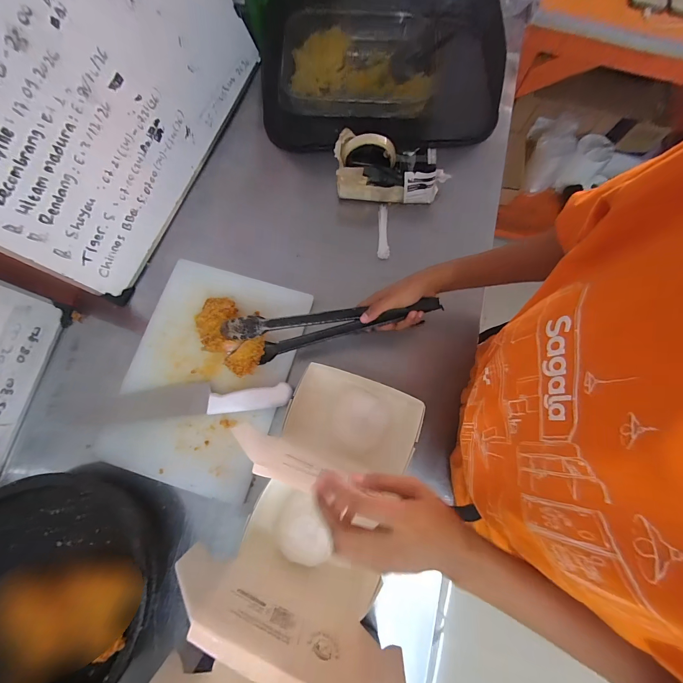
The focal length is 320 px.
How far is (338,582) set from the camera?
45.2 centimetres

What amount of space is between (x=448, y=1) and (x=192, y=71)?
0.444m

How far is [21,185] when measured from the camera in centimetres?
40.1

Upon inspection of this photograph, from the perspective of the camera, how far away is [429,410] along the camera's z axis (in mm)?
628

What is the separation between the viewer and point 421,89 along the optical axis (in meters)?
0.452

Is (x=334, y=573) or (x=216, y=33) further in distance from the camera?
(x=216, y=33)

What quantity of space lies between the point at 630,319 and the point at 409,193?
1.494ft

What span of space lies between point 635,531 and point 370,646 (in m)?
0.400

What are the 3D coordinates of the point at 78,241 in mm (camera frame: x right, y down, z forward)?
(-391, -149, 469)

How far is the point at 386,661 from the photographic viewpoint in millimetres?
402

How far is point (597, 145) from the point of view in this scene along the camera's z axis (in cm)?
121.2

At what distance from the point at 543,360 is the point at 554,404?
0.112 feet

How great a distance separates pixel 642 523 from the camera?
0.562 feet

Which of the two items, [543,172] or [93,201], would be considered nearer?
[93,201]

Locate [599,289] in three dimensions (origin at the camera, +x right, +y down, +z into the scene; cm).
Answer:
(17.6, -3.6, 21.6)

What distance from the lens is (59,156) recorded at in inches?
16.68

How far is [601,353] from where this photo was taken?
0.205 m

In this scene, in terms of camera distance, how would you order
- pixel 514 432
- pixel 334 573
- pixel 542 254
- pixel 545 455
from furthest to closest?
1. pixel 334 573
2. pixel 542 254
3. pixel 514 432
4. pixel 545 455

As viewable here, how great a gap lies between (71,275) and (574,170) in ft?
5.467

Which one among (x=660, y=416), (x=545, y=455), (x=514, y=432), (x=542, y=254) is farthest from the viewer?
(x=542, y=254)

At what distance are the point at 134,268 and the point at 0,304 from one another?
178mm

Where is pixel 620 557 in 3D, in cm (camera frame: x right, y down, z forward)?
(15.5, 12.0, 17.5)

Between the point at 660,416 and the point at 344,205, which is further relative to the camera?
the point at 344,205
